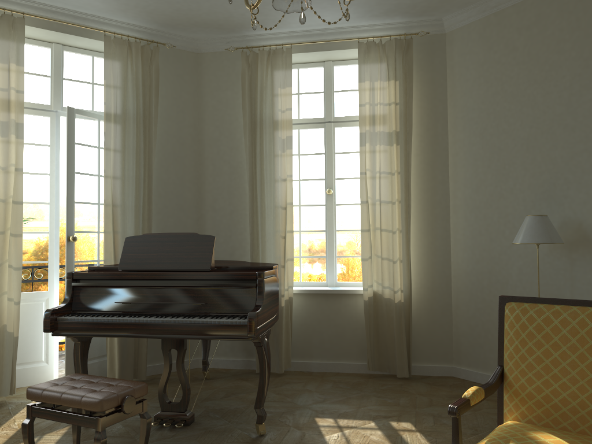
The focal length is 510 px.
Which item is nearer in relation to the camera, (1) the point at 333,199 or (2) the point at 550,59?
(2) the point at 550,59

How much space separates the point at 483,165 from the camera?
4.89m

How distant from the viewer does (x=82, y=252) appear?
199 inches

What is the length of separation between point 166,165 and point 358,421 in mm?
3244

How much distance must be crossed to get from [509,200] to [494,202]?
0.16 meters

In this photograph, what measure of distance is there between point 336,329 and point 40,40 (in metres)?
4.19

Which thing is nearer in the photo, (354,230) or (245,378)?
(245,378)

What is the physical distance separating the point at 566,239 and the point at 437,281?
1343 mm

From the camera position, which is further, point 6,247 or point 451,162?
point 451,162

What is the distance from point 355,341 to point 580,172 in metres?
2.63

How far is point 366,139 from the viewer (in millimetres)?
5269

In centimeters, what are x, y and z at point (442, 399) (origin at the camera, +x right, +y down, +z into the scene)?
(126, 152, 439)

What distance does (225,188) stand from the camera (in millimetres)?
5638

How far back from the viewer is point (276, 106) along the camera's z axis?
17.7ft

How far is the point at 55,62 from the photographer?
5171 mm

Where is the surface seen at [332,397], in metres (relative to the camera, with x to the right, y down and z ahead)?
(0.32, 1.53, 4.48)

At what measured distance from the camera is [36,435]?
3667 millimetres

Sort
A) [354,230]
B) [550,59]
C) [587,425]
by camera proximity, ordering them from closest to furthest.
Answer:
[587,425]
[550,59]
[354,230]

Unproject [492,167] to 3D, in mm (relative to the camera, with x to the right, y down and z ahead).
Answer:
(1842, -507, 4811)

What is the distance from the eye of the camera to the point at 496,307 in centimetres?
475

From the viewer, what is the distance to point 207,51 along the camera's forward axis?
18.8 ft

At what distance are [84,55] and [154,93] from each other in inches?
34.6

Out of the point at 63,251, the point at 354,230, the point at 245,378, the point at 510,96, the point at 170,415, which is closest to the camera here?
the point at 170,415
